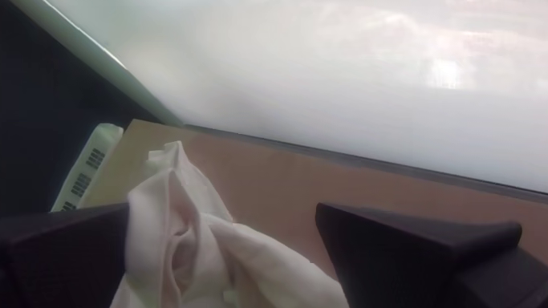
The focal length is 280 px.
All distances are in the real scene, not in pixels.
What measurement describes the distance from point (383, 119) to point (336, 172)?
0.879 feet

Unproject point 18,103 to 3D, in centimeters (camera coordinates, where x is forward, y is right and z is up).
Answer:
(97.0, -134.3, 25.6)

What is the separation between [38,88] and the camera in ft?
3.482

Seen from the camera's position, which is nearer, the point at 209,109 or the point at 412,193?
the point at 412,193

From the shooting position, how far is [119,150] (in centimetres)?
69.6

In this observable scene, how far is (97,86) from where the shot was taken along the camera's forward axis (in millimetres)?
1347

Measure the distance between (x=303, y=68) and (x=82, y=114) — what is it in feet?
4.527

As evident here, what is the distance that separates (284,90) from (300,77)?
0.260 feet

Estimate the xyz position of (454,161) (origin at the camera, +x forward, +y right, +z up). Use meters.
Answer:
(0.482, 0.376, -0.021)

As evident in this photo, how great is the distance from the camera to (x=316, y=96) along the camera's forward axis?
58.0cm

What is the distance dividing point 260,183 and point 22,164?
4.714 ft

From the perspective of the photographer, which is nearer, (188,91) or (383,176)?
(383,176)

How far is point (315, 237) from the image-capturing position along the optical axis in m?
0.291

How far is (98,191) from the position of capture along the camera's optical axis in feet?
2.144

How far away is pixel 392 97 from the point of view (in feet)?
1.504

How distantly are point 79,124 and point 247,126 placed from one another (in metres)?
1.043

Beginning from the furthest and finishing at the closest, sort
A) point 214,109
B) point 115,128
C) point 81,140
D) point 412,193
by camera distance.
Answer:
1. point 81,140
2. point 214,109
3. point 115,128
4. point 412,193

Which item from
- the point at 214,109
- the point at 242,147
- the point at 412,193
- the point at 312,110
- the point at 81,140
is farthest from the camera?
the point at 81,140

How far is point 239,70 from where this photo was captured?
63.5 centimetres

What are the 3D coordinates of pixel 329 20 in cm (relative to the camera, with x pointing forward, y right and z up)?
(37.9, 9.0, 20.0)

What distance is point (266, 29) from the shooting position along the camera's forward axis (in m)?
0.461

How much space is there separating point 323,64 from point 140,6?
0.457 m

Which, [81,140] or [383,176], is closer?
[383,176]
